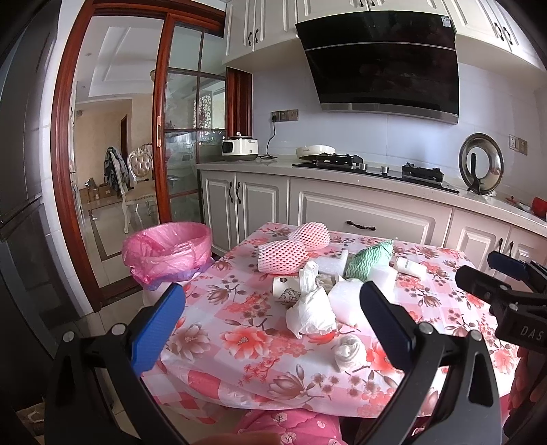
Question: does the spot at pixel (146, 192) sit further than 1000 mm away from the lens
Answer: Yes

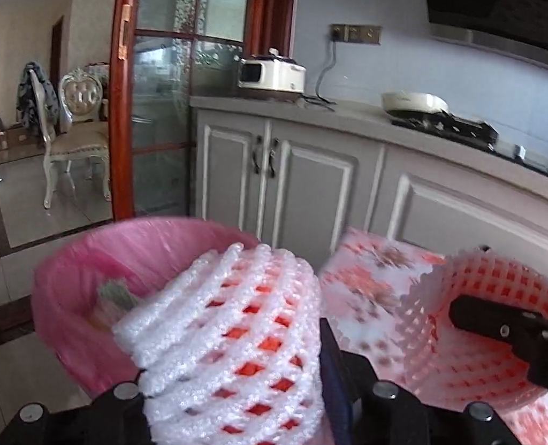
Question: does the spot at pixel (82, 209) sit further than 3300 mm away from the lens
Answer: No

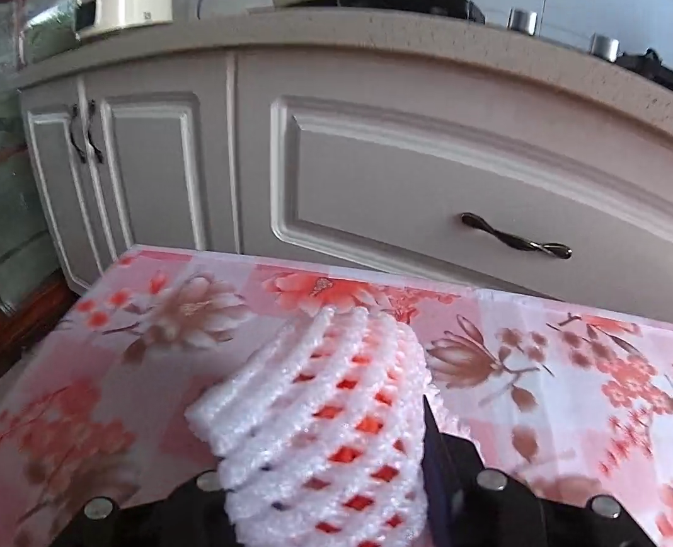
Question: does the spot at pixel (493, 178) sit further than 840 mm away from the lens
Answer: No

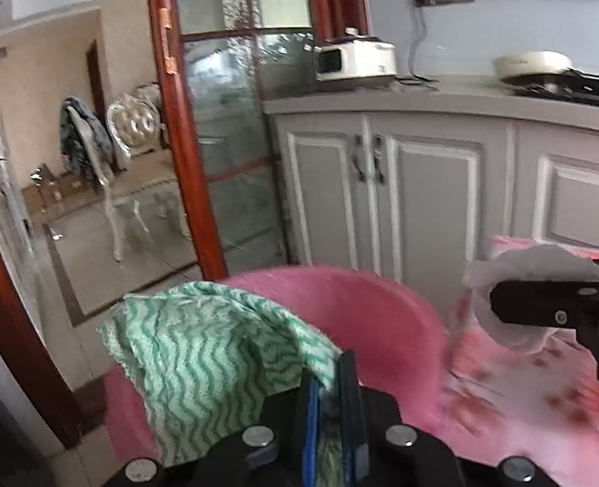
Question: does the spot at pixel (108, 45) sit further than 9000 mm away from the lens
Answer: No

